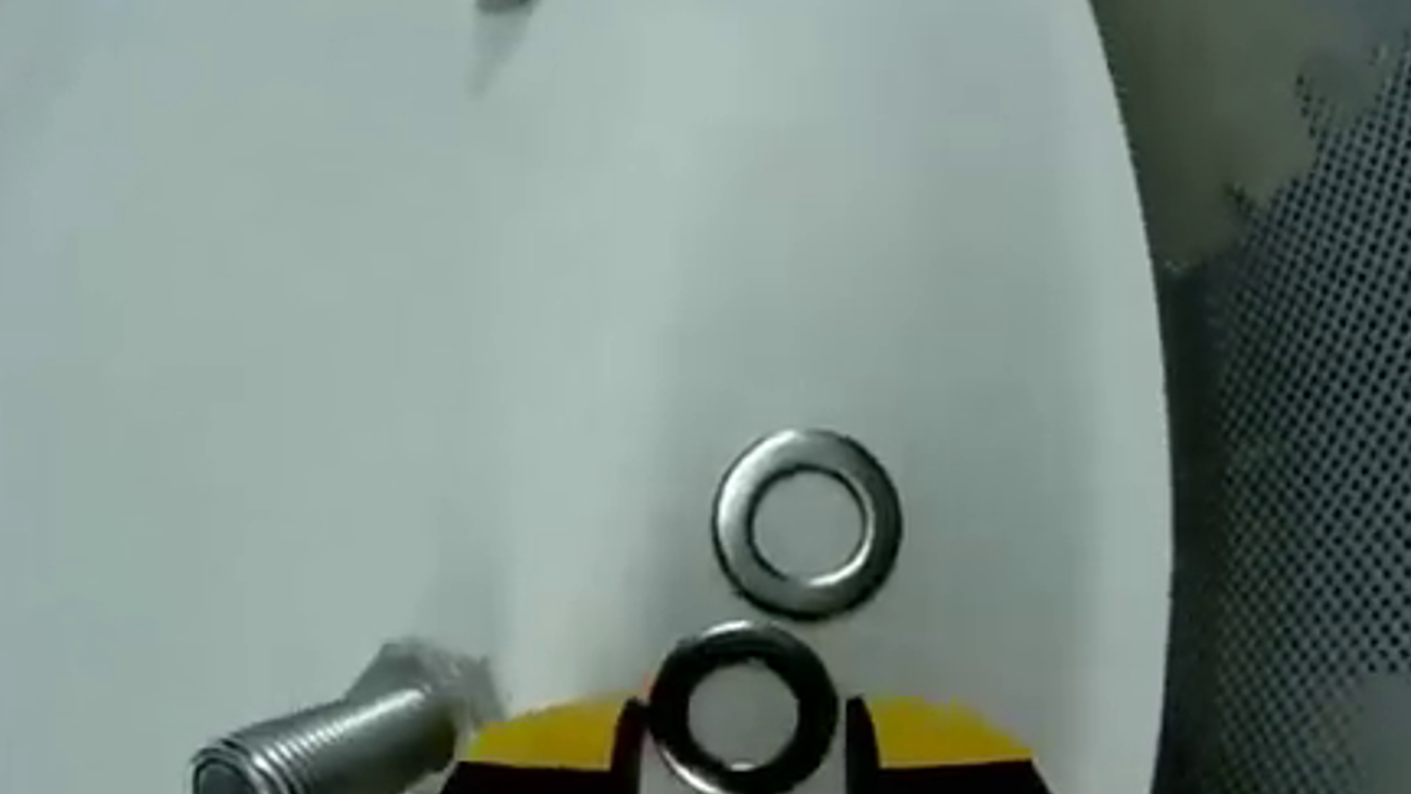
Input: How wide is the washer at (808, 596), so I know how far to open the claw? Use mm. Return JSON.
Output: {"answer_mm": 36}
